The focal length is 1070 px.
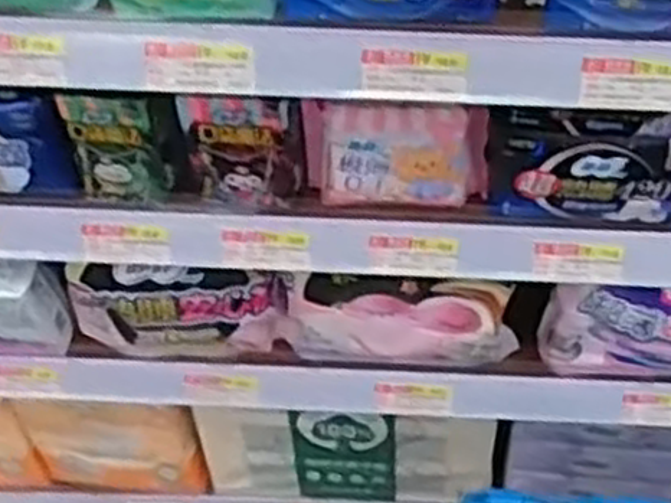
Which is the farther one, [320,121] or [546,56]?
[320,121]

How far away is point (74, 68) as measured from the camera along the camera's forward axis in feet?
2.185

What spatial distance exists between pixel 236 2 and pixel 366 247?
0.719 ft

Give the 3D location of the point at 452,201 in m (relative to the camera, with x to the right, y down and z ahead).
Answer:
(0.084, -0.036, 0.758)

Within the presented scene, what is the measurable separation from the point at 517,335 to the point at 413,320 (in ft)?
0.355

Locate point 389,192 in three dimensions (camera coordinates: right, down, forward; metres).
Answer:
(0.038, -0.042, 0.757)

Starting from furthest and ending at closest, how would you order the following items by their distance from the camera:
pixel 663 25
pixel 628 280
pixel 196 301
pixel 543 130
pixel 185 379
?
1. pixel 185 379
2. pixel 196 301
3. pixel 628 280
4. pixel 543 130
5. pixel 663 25

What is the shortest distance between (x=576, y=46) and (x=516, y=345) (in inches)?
14.13

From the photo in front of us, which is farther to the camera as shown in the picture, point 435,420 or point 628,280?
point 435,420

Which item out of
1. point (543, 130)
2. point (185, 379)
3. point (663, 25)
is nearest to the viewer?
point (663, 25)

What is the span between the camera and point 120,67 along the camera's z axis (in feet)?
2.173

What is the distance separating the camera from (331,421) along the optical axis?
3.318ft

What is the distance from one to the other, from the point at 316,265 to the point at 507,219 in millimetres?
145

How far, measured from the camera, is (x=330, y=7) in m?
0.629

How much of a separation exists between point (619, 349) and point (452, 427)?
0.207 m

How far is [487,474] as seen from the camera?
1064 mm

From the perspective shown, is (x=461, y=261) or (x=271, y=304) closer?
(x=461, y=261)

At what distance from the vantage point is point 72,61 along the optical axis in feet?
2.177

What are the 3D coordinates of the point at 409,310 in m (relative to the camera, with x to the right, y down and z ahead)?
(0.059, 0.047, 0.849)

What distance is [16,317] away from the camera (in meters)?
0.889

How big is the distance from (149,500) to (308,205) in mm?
524

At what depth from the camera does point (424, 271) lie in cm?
78.3

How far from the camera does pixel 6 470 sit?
1161 millimetres
